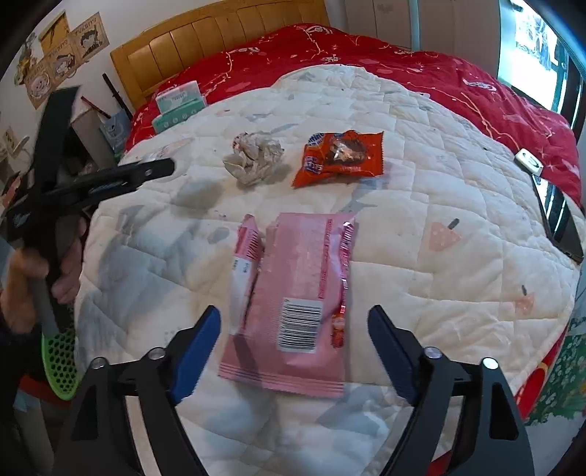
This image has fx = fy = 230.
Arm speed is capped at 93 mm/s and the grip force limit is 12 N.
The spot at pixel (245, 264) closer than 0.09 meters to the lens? No.
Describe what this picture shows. An open black gripper is over a bed with a white quilt holding a pink wrapper, a smaller orange-red wrapper, a crumpled ball and a dark phone-like object, while a hand holds another black device at the left.
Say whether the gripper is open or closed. The gripper is open.
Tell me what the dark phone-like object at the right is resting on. On the white quilt.
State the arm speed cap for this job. The arm speed is capped at 93 mm/s.
